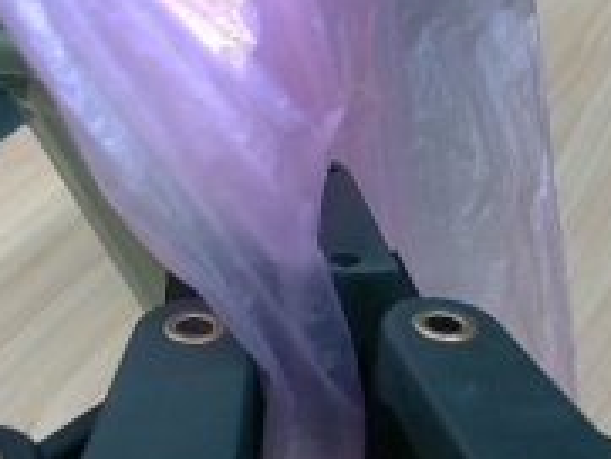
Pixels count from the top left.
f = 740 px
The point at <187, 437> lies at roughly 2.4 inches from the camera.
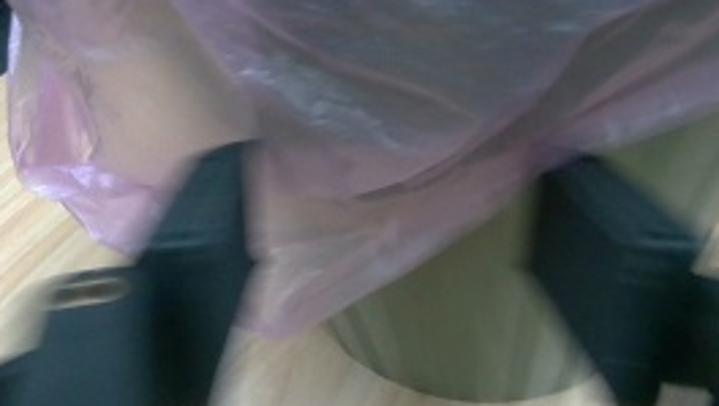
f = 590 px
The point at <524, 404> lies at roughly 8.7 inches from the camera.
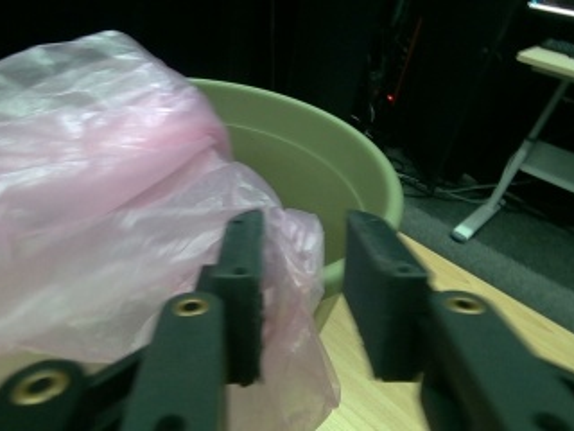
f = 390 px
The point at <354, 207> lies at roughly 9.9 inches from the camera.
